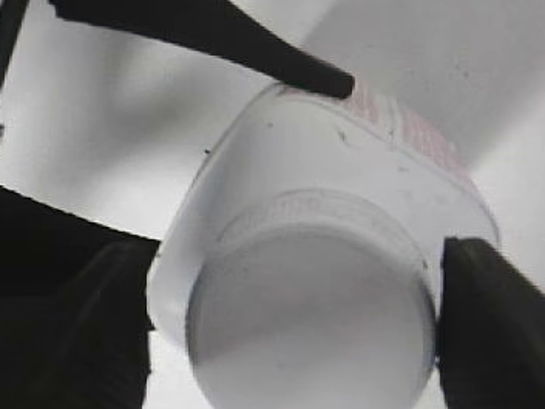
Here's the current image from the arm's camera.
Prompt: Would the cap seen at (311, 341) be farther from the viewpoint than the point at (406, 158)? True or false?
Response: False

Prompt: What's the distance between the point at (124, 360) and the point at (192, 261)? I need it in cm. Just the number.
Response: 3.7

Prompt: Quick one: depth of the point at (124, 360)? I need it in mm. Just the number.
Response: 109

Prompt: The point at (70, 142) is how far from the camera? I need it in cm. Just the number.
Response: 25.5

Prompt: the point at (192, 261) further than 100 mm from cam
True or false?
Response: True

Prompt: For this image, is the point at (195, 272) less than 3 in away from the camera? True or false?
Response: False

